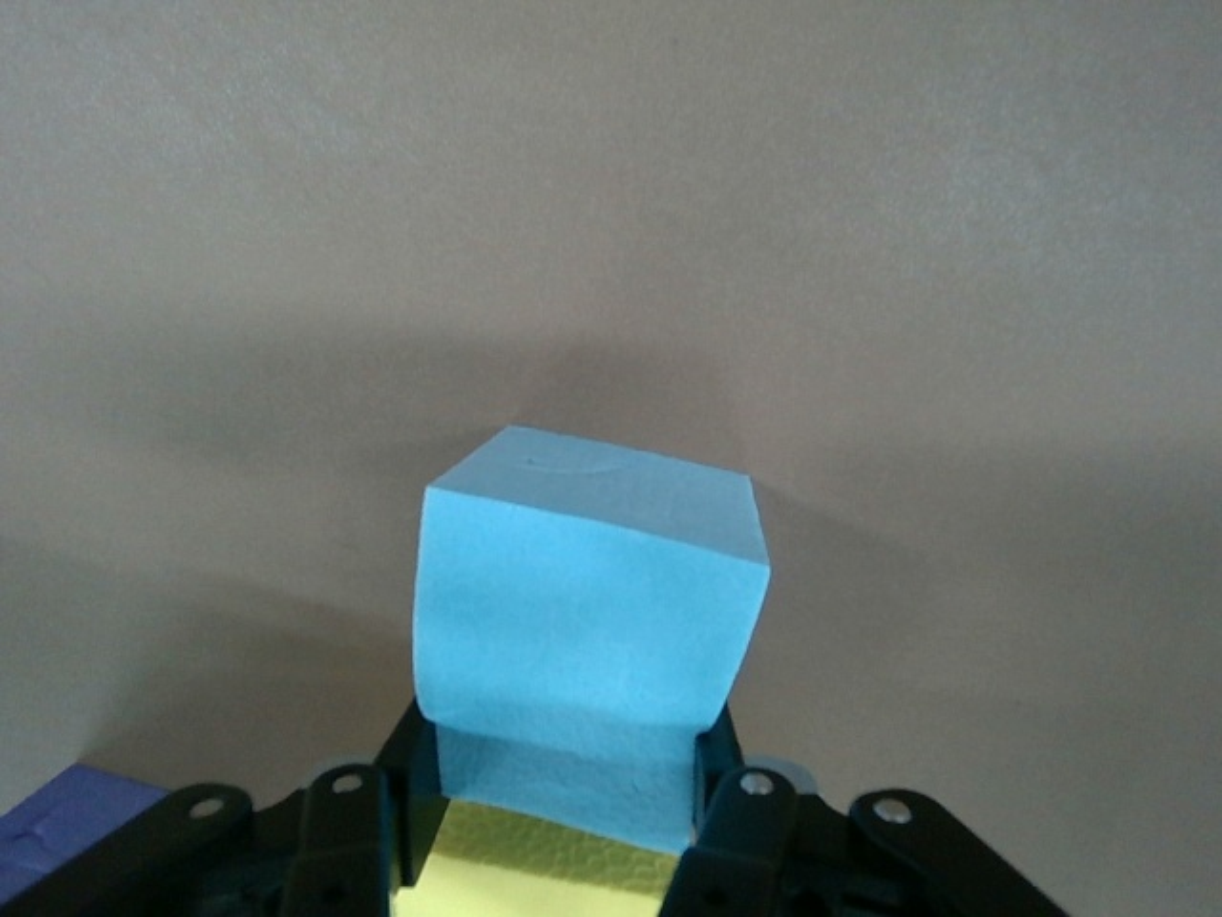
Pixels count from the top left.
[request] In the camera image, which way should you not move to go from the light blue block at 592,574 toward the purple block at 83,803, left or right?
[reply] Right
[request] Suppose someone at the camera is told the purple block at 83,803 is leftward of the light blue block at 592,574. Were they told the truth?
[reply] Yes
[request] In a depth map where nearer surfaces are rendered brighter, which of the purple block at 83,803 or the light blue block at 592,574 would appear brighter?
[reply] The light blue block
